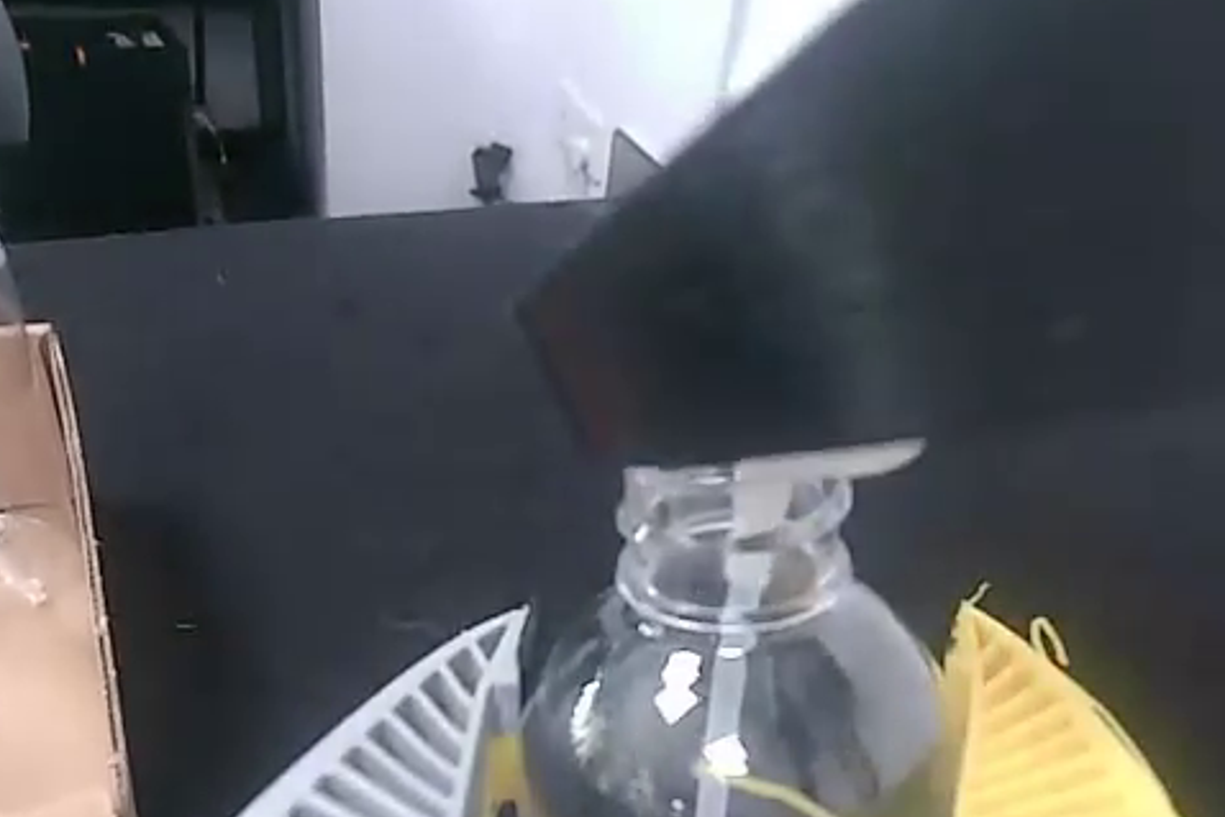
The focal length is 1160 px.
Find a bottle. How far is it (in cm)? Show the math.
Position in the image: (736, 669)
Opposite edges: (525, 798), (932, 773)
Size in the image = √((932 − 525)² + (798 − 773)²) = 408 px
Physical size ≈ 3.9 cm
Depth = focal length × physical size ÷ size in the image = 1160 × 3.9 ÷ 408 = 11.1 cm
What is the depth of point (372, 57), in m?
1.63
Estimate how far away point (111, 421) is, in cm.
37.4
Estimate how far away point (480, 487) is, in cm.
37.3
